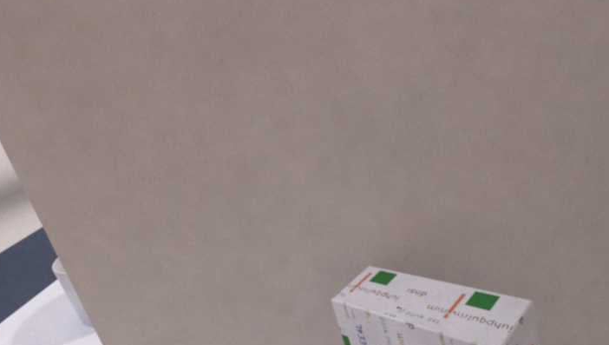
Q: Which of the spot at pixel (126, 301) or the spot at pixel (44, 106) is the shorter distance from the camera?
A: spot at pixel (44, 106)
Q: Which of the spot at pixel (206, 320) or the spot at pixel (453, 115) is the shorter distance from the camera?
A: spot at pixel (453, 115)
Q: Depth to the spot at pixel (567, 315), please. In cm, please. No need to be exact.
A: 30
